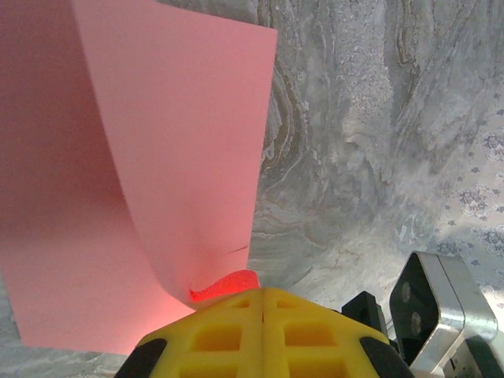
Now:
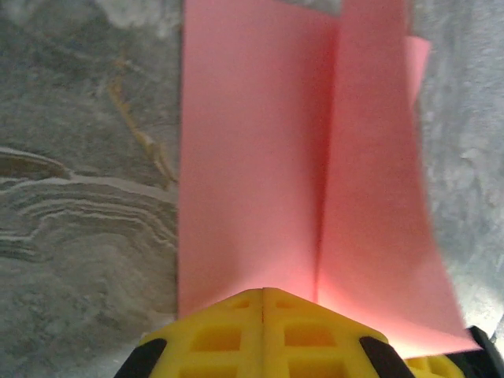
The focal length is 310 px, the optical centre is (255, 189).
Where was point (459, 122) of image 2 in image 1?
[338, 110]
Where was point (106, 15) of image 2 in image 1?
out of view
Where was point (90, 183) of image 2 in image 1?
out of view
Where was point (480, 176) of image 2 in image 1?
[369, 158]
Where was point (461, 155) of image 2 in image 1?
[346, 140]
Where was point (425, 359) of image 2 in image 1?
hidden
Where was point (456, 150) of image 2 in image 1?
[339, 135]
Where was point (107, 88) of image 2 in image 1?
out of view
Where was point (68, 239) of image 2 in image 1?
out of view
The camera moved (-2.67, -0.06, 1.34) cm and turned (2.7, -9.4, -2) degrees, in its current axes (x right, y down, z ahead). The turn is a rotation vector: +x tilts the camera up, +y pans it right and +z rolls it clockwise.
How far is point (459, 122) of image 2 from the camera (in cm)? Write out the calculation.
In image 1: (338, 110)
Lens distortion: small
With the camera's turn undone = (338, 110) rotated by (-2.7, 9.4, 2) degrees = (397, 125)
Shift in x = 397 - 459 = -62 px
Pixels from centre = 397 - 255 = 142 px
Depth = (focal length * move right - pixels from centre * move ahead) / shift = (310 * (-2.67) - 142 * 1.34) / (-62) = (-827.7 - 190.28) / (-62) = -1017.98 / (-62) = 16.4 cm
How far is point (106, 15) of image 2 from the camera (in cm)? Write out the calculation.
In image 1: out of view, so can't triangulate
Depth by eye ≈ 5.6 cm
